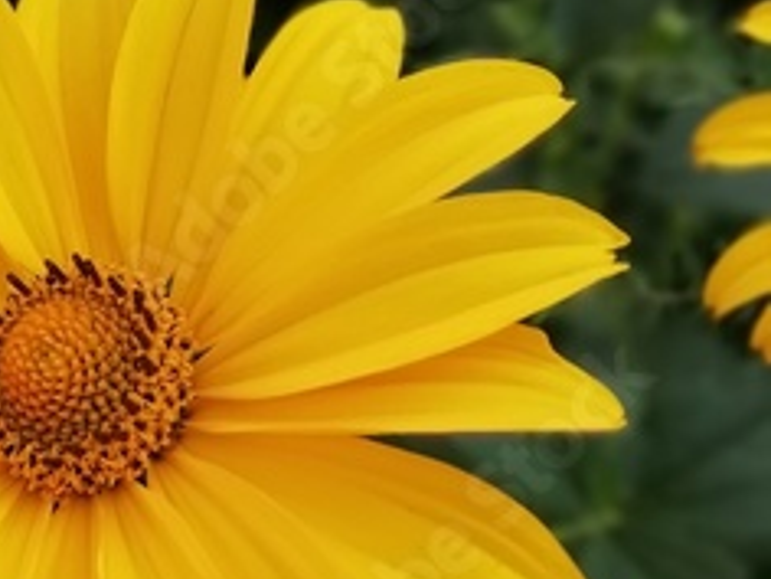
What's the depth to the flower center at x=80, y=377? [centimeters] 22.9 cm
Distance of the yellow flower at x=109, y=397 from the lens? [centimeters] 22.9 cm
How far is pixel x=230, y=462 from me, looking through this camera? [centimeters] 22.5 cm
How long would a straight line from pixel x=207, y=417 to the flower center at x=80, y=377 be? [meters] 0.009 m
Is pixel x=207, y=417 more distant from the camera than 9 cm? yes
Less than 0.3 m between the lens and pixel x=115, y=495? yes
